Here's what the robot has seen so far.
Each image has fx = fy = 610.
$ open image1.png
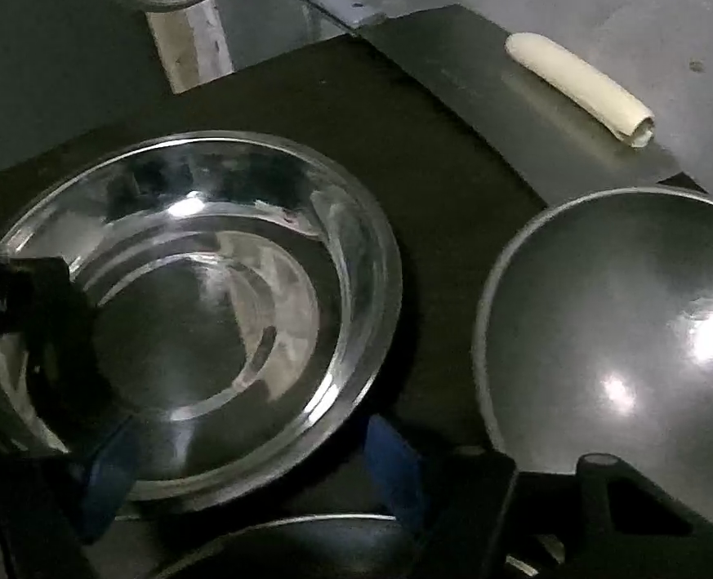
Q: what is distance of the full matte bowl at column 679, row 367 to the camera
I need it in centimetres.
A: 17.1 cm
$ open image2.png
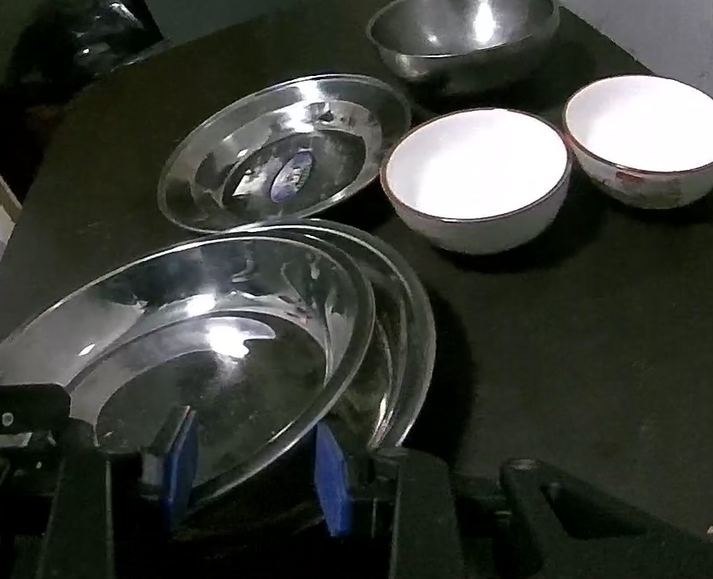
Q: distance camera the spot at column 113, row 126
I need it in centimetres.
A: 49.7 cm
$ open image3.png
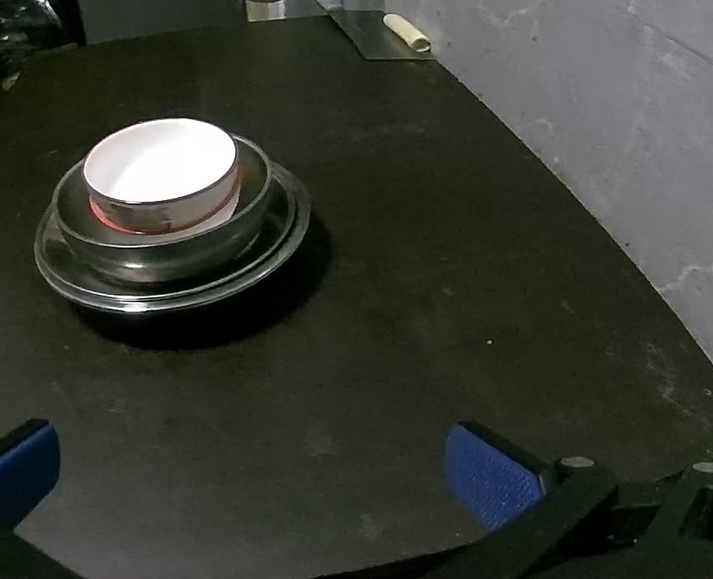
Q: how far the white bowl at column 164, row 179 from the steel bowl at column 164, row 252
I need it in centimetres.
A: 4.3 cm
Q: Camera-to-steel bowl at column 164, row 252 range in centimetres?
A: 28.2 cm
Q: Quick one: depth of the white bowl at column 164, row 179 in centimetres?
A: 29.8 cm
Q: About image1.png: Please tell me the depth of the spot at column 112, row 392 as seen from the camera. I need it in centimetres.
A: 19.1 cm
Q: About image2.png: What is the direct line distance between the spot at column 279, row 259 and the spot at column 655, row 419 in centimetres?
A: 15.2 cm
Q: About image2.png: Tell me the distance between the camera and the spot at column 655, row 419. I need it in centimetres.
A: 19.7 cm
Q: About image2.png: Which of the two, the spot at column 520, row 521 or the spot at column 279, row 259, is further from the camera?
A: The spot at column 279, row 259
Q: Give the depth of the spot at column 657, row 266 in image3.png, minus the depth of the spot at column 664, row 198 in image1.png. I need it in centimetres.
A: 17.9 cm
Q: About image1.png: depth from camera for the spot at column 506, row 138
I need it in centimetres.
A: 26.6 cm
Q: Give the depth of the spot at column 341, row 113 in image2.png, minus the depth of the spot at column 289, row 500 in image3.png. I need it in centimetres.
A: 12.1 cm
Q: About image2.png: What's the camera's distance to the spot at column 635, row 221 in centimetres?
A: 26.4 cm
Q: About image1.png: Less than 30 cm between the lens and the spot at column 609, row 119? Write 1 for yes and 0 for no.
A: 1
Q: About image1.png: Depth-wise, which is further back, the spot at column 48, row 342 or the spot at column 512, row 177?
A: The spot at column 512, row 177
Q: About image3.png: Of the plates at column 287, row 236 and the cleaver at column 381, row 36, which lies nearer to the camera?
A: The plates
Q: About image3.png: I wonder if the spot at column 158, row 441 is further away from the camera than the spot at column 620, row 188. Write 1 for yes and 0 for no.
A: 0
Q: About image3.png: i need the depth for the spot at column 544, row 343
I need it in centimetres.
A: 31.4 cm
